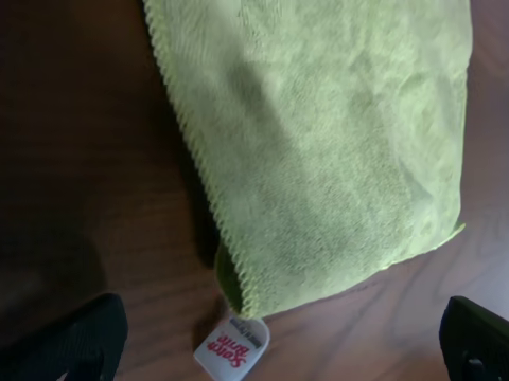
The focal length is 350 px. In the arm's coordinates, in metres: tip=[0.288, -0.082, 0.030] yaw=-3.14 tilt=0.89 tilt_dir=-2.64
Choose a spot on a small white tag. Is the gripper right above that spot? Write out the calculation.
Small white tag: pixel (229, 352)
Going straight down, the gripper lands at: (185, 275)
Error right in the image ≈ 0.011 m
Error up in the image ≈ -0.029 m
Image right, in the arm's axes = (cos(yaw), sin(yaw)) = (cos(-3.14), sin(-3.14)) = (-1.000, -0.002)
Image up, in the arm's axes = (-sin(yaw), cos(yaw)) = (0.002, -1.000)
Move = error right × image right + error up × image up = 0.011 × (-1.000, -0.002) + (-0.029) × (0.002, -1.000) = (-0.011, 0.029) m
New position = tip + move = (0.288, -0.082) + (-0.011, 0.029) = (0.277, -0.053) m
Length of the move = √((-0.011)² + 0.029²) = 0.031 m
Lined up (within 0.02 m)? 0.031 ≥ 0.02, so no
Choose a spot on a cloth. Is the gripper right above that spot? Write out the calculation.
Cloth: pixel (316, 84)
Going straight down, the gripper lands at: (185, 275)
Error right in the image ≈ 0.066 m
Error up in the image ≈ 0.079 m
Image right, in the arm's axes = (cos(yaw), sin(yaw)) = (cos(-3.14), sin(-3.14)) = (-1.000, -0.002)
Image up, in the arm's axes = (-sin(yaw), cos(yaw)) = (0.002, -1.000)
Move = error right × image right + error up × image up = 0.066 × (-1.000, -0.002) + 0.079 × (0.002, -1.000) = (-0.066, -0.079) m
New position = tip + move = (0.288, -0.082) + (-0.066, -0.079) = (0.222, -0.161) m
Length of the move = √((-0.066)² + (-0.079)²) = 0.103 m
Lined up (within 0.02 m)? 0.103 ≥ 0.02, so no
